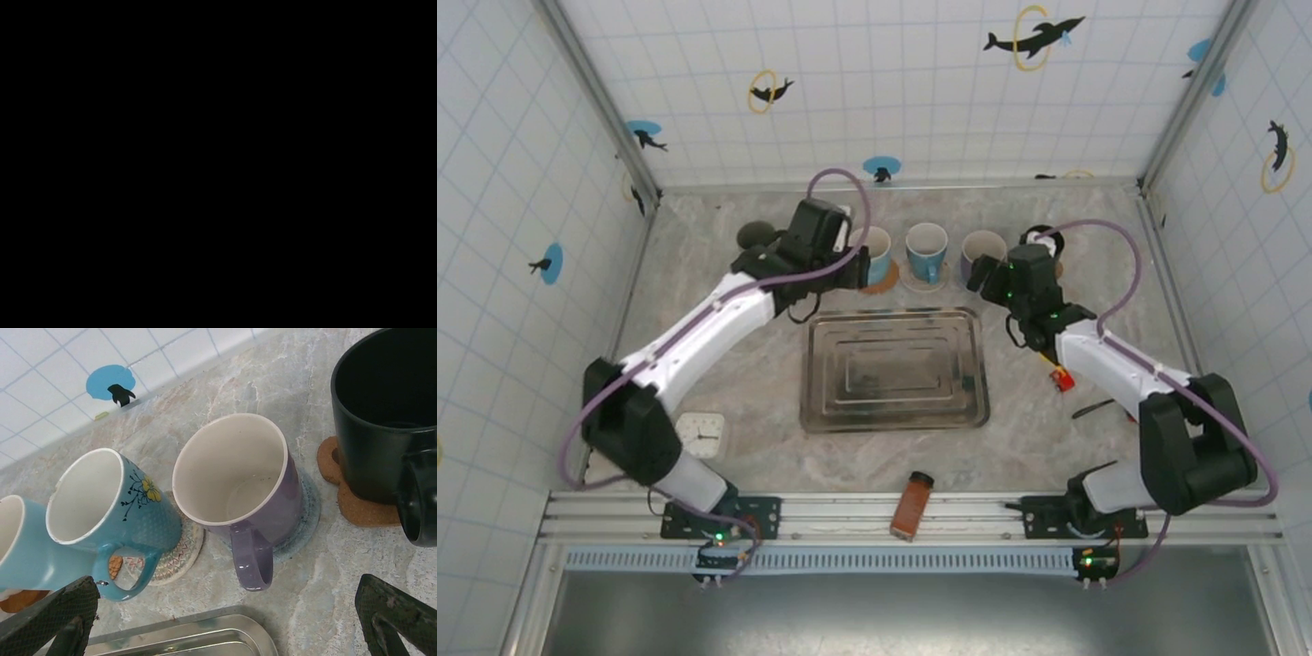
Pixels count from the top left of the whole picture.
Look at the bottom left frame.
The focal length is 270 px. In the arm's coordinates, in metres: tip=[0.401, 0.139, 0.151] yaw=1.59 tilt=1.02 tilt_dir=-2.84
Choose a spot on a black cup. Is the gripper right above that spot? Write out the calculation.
Black cup: pixel (385, 417)
Going straight down, the gripper lands at: (302, 616)
Gap right in the picture ≈ 0.095 m
Gap up in the picture ≈ 0.145 m
Picture right, in the arm's axes = (cos(yaw), sin(yaw)) = (cos(1.59), sin(1.59)) = (-0.019, 1.000)
Picture up, in the arm's axes = (-sin(yaw), cos(yaw)) = (-1.000, -0.019)
Move = gap right * picture right + gap up * picture up = 0.095 * (-0.019, 1.000) + 0.145 * (-1.000, -0.019) = (-0.147, 0.092) m
New position = tip + move = (0.401, 0.139) + (-0.147, 0.092) = (0.254, 0.231) m
Distance to move = sqrt((-0.147)^2 + 0.092^2) = 0.173 m
Lined up (within 0.02 m)? 0.173 >= 0.02, so no
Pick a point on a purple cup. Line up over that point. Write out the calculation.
Purple cup: pixel (235, 474)
Going straight down, the gripper lands at: (302, 616)
Gap right in the picture ≈ -0.038 m
Gap up in the picture ≈ 0.120 m
Picture right, in the arm's axes = (cos(yaw), sin(yaw)) = (cos(1.59), sin(1.59)) = (-0.019, 1.000)
Picture up, in the arm's axes = (-sin(yaw), cos(yaw)) = (-1.000, -0.019)
Move = gap right * picture right + gap up * picture up = -0.038 * (-0.019, 1.000) + 0.120 * (-1.000, -0.019) = (-0.119, -0.040) m
New position = tip + move = (0.401, 0.139) + (-0.119, -0.040) = (0.282, 0.099) m
Distance to move = sqrt((-0.119)^2 + (-0.040)^2) = 0.126 m
Lined up already (within 0.02 m)? 0.126 >= 0.02, so no
